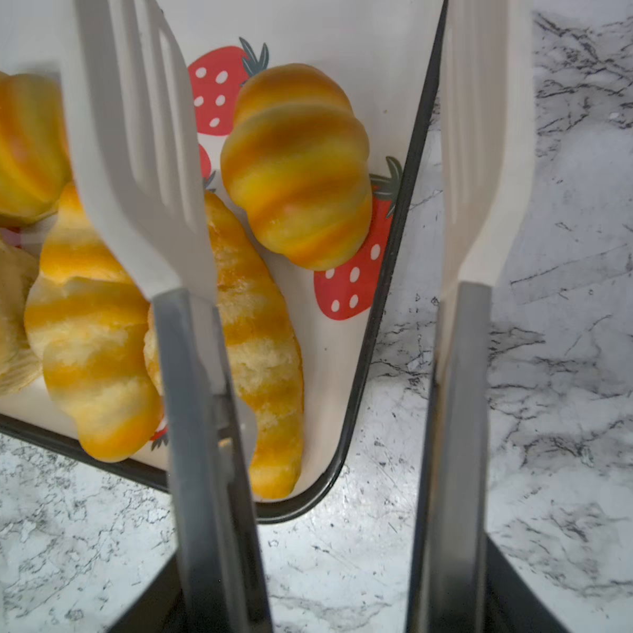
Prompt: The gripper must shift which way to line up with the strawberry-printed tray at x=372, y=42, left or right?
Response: right

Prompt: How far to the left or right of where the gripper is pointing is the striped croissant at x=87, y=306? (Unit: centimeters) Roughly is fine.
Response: left 11 centimeters

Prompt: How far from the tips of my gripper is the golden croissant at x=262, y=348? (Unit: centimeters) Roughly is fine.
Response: 7 centimeters

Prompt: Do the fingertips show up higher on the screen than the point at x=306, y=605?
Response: yep

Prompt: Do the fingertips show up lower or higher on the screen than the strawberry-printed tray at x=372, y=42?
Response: lower

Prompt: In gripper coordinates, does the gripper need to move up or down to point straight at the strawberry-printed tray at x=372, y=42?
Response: up

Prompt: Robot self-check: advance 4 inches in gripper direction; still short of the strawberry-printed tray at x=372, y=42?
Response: yep

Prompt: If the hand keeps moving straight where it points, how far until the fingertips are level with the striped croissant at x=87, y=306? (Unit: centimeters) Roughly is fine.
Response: 8 centimeters

